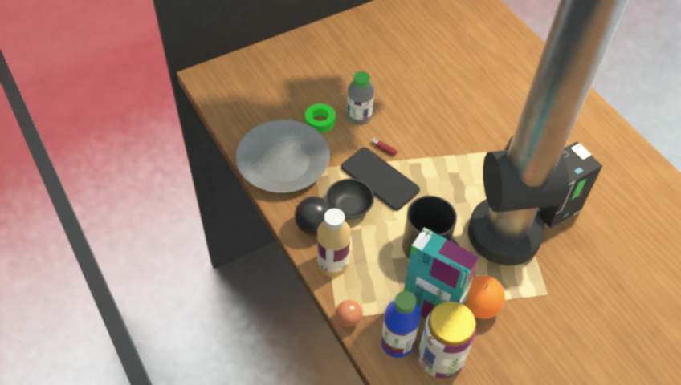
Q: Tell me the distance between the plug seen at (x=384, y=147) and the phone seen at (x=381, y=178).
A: 7 cm
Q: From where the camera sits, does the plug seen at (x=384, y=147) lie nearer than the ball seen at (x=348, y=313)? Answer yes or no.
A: no
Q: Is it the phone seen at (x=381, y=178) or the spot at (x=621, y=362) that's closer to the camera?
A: the spot at (x=621, y=362)
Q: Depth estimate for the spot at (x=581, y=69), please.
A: 93 cm
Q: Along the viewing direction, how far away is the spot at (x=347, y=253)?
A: 122 cm
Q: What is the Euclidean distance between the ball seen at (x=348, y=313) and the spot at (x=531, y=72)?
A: 68 cm
